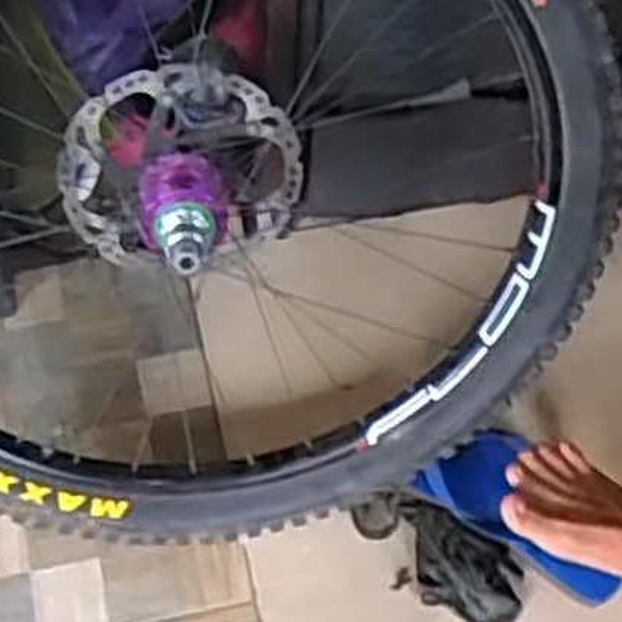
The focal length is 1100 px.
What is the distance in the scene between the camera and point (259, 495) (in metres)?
1.028

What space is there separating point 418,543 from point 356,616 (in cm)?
8.8

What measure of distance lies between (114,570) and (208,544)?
90 mm

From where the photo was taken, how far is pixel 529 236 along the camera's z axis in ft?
2.986

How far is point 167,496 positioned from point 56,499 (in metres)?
0.101

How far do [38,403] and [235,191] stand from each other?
36.7 centimetres

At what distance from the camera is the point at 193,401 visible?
1.121 metres

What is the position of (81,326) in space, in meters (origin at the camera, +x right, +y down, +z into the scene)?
(-0.247, 0.017, 1.174)

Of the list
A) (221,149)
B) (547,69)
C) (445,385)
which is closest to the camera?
(547,69)

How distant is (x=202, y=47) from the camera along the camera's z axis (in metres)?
1.074

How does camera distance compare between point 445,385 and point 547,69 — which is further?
point 445,385

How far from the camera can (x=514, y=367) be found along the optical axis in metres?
0.967

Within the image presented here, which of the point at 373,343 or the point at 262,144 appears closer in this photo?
the point at 262,144

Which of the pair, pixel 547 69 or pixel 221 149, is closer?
pixel 547 69

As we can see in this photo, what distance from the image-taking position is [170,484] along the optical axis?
1.020 meters

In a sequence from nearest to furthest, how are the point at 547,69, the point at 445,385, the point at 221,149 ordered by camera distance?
the point at 547,69
the point at 221,149
the point at 445,385

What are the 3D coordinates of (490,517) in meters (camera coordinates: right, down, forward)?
(0.166, 0.192, 1.058)

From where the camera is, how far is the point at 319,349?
1102 millimetres

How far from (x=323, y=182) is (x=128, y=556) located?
425mm

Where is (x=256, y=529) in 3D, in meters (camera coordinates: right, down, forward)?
(-0.052, 0.204, 1.044)

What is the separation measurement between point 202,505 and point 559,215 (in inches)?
16.36

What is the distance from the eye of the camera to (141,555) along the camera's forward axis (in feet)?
3.405

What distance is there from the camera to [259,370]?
109.8 cm
